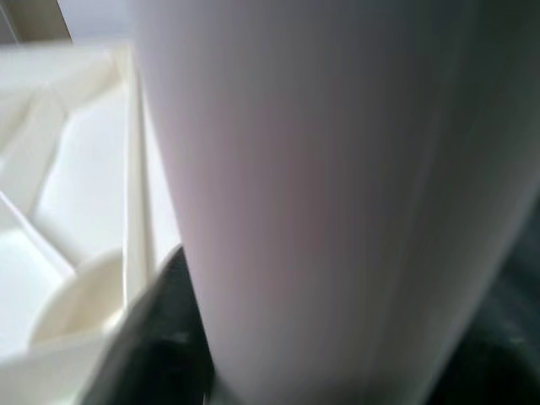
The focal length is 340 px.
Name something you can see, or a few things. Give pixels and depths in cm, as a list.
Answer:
- leg (337,186): 4.5 cm

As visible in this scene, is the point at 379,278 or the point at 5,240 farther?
the point at 5,240

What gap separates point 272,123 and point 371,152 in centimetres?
1.3

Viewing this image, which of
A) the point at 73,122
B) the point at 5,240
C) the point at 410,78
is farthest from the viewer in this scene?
the point at 73,122

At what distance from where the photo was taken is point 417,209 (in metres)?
0.047

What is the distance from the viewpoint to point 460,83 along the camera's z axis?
0.129 ft

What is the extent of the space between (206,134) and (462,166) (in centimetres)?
3.4

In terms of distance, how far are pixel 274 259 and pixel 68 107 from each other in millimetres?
328

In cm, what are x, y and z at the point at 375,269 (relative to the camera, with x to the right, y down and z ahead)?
(1.6, 1.1, 5.2)

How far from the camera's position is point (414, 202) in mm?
46

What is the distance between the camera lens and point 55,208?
18.7 cm

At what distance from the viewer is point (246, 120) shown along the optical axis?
0.043 meters

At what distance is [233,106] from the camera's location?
0.139 feet

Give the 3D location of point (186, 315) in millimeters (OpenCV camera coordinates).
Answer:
(-15, 21, 60)

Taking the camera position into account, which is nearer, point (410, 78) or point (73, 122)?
point (410, 78)

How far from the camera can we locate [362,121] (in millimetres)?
41

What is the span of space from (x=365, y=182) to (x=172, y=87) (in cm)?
2.9

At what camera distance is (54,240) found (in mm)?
162
